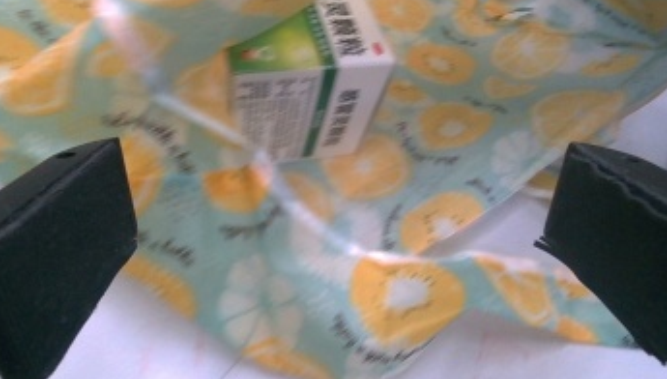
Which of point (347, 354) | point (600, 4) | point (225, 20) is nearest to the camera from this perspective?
point (225, 20)

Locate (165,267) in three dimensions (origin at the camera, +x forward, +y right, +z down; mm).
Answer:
(159, -65, 30)

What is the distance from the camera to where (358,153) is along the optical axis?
0.26m

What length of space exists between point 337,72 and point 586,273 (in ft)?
0.43

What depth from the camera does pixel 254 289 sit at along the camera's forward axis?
0.560ft

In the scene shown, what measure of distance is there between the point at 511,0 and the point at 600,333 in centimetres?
22.4

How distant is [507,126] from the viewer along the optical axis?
9.76 inches

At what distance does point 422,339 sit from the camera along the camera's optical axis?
0.557 ft

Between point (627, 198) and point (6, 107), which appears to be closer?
point (627, 198)

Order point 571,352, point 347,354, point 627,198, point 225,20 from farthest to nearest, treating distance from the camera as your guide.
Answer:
point 571,352
point 347,354
point 225,20
point 627,198

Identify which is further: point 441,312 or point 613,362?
point 613,362

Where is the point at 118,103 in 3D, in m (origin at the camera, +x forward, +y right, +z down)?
(0.144, -0.076, -0.030)

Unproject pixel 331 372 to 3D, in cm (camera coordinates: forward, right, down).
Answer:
(17.2, -0.1, 7.5)

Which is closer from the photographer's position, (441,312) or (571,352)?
(441,312)

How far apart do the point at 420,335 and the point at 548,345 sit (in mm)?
93

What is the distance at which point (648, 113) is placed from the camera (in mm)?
333

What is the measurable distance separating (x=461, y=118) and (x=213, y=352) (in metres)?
0.20

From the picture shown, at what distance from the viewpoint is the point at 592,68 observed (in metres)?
0.27

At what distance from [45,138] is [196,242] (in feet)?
0.22

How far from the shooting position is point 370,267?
0.18 metres

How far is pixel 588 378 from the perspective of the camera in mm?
215

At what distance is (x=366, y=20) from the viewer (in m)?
0.20

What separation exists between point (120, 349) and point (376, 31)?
181 millimetres
